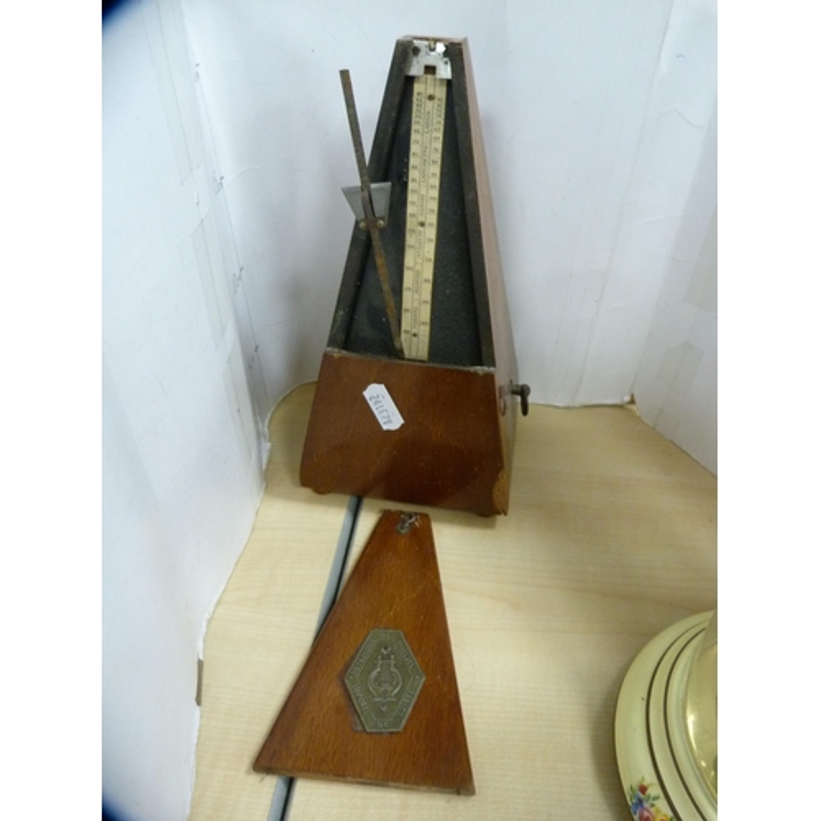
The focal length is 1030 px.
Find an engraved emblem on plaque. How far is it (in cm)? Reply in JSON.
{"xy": [385, 682], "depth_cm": 47.7}
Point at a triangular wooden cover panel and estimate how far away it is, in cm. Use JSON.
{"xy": [324, 692], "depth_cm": 47.5}
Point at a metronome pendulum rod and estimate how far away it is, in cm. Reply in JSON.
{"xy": [370, 214], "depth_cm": 46.4}
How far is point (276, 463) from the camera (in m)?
0.595
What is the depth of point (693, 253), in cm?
55.2
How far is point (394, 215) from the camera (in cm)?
47.9
